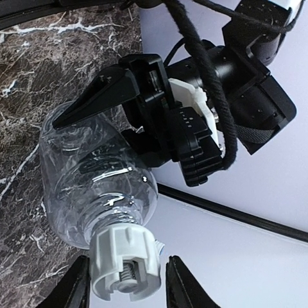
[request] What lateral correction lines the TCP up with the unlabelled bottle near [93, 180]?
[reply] left: 0.02 m
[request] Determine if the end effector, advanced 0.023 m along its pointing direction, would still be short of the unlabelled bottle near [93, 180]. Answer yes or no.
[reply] yes
